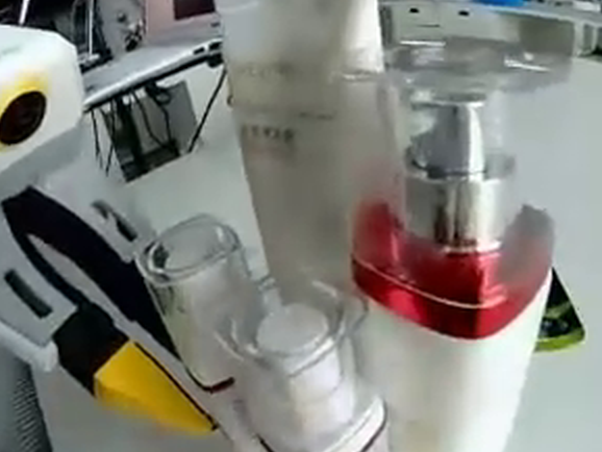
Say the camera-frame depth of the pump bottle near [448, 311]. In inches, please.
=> 2.9
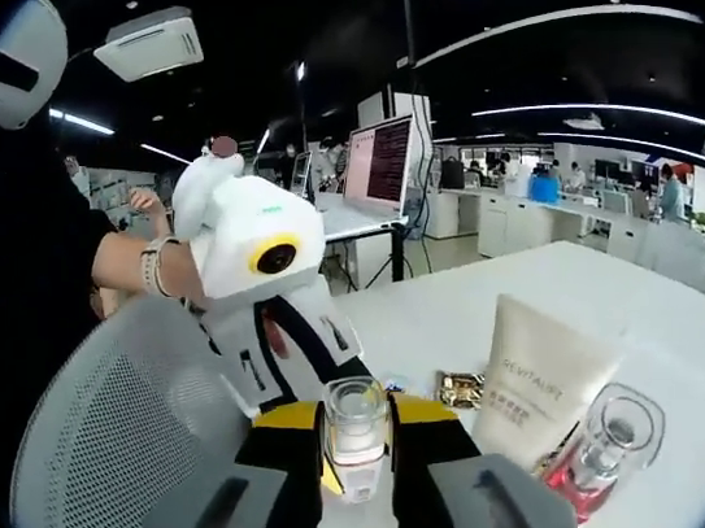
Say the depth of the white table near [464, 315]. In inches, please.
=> 17.2
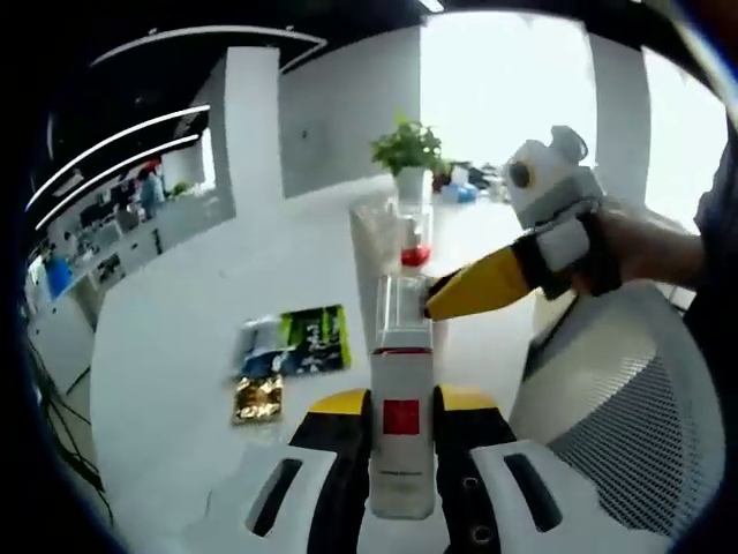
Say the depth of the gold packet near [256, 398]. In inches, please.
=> 8.6
